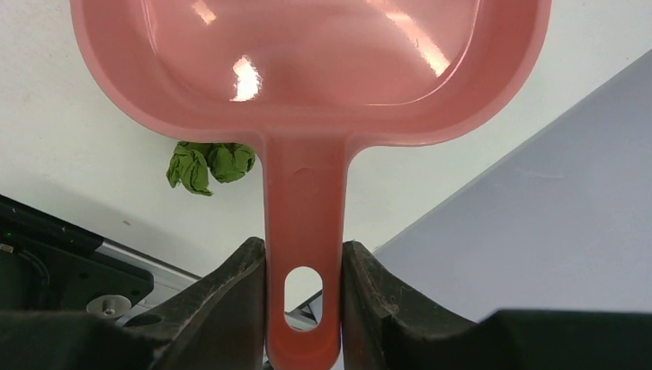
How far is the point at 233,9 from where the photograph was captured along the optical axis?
147mm

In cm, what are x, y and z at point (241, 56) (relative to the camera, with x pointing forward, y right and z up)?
(15.0, -3.3, 4.9)

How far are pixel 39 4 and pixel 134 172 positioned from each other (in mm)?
95

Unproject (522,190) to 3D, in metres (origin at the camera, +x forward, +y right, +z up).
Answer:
(0.366, 0.182, -0.005)

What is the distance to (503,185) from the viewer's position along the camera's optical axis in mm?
375

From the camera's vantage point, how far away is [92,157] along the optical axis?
21.1 cm

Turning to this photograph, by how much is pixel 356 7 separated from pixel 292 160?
74 mm

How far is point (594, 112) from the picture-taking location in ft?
1.177

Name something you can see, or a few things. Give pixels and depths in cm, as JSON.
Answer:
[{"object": "dustpan", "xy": [309, 61], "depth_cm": 15.2}, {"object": "green scrap", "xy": [208, 165], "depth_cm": 21.8}]

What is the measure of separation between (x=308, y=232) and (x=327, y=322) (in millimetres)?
29

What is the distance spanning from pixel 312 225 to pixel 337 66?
0.069m

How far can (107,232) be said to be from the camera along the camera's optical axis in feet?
0.808

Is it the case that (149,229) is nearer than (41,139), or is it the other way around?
(41,139)

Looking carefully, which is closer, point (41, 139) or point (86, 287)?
point (41, 139)

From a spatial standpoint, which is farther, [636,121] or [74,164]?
[636,121]

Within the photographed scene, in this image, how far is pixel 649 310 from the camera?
0.912 feet

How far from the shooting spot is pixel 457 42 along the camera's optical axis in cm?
15.1

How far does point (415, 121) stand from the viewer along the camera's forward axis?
12.7cm
